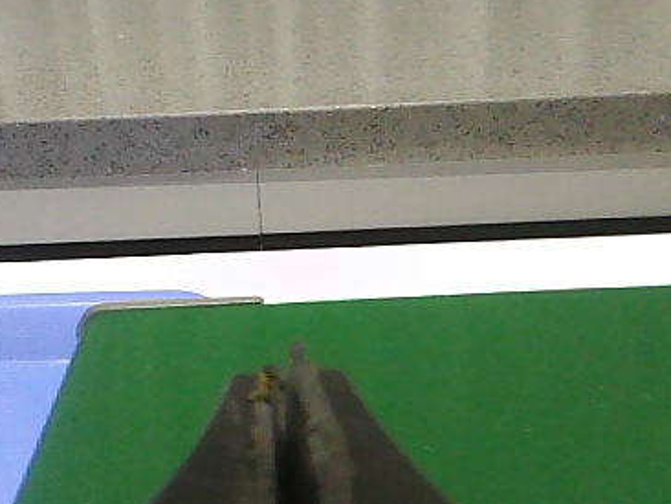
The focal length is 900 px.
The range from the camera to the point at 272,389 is twelve centimetres.
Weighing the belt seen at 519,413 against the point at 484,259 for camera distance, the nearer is the belt seen at 519,413.
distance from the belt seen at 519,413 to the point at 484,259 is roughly twenty-four centimetres
